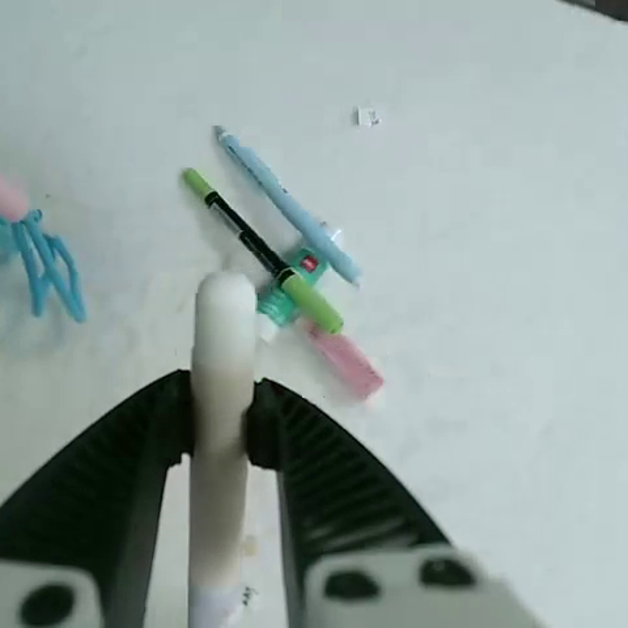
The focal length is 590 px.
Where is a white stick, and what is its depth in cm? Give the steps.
Position in the image: (220, 458)
Edges: (194, 449), (245, 451)
Span in pixels = sqrt((245 - 194)^2 + (451 - 449)^2) = 51 px
Physical span: about 1.2 cm
Distance = focal length * physical span / span in pixels = 590 * 1.2 / 51 = 13.9 cm
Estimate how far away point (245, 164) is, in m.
0.376
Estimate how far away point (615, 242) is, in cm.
36.8
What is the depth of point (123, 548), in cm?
8.5
